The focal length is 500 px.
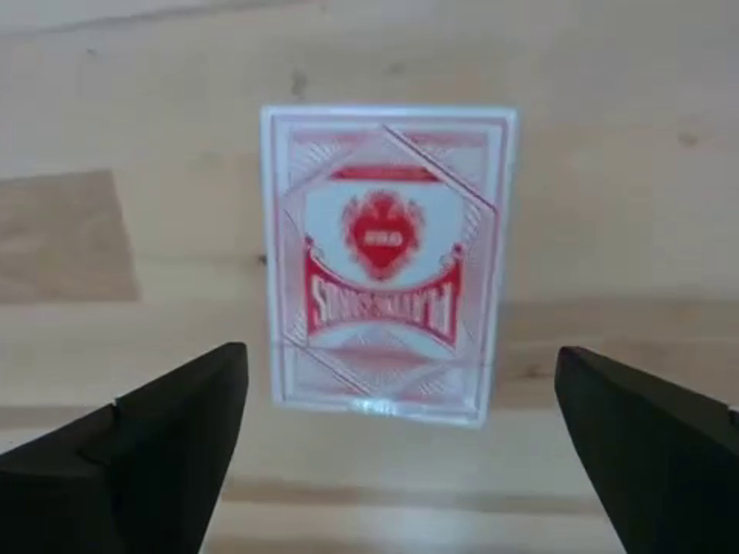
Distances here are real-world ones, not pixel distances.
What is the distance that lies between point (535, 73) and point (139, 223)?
13.2 cm

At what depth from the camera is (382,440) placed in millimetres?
182

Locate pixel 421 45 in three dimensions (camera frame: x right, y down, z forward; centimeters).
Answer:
(1.4, -6.4, 13.8)

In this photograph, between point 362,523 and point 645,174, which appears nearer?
point 645,174

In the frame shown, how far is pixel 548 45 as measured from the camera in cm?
13.4

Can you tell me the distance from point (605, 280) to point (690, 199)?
3.2 centimetres

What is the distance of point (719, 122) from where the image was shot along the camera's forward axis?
0.135 m

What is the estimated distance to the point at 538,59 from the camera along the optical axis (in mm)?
136

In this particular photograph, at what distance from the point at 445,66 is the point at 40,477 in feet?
0.430

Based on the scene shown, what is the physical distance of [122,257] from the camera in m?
0.172

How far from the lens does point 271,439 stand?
18.8cm

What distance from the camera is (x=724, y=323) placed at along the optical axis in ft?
0.499

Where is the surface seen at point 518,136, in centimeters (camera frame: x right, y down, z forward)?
(4.2, -4.0, 14.3)

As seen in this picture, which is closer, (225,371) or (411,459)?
(225,371)

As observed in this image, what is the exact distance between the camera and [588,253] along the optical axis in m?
0.151

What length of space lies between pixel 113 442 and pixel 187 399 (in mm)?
15

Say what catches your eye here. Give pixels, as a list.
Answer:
- red card box [387,260]

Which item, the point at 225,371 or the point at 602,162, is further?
the point at 602,162
